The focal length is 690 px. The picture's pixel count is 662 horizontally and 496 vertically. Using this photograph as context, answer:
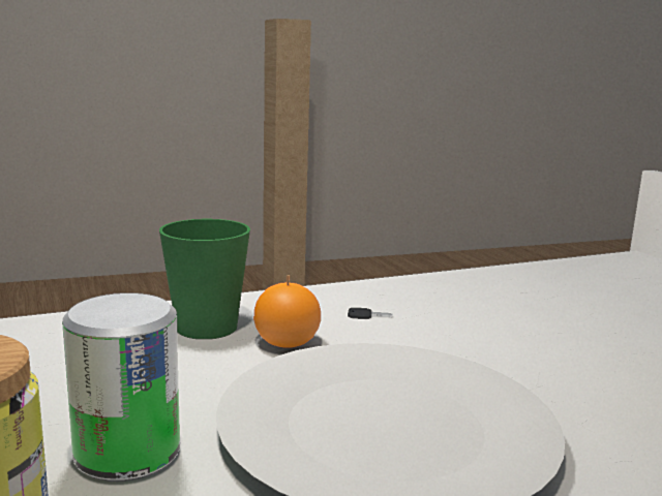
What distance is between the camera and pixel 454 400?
57.4 cm

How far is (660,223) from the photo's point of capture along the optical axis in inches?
40.66

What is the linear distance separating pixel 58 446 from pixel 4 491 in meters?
0.15

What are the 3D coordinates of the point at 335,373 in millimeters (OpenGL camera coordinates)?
(4, -111, -606)

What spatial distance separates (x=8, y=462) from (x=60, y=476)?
4.94 inches

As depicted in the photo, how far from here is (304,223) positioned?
2473 mm

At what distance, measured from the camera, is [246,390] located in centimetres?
55.7

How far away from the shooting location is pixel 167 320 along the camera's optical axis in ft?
1.46

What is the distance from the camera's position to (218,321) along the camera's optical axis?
26.84 inches

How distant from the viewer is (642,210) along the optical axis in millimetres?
1060

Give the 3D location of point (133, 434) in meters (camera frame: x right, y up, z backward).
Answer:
(-0.129, -0.122, -0.442)

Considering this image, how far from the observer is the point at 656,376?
0.64 metres

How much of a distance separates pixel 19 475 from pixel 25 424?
27 mm

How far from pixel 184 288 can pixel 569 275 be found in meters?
0.54

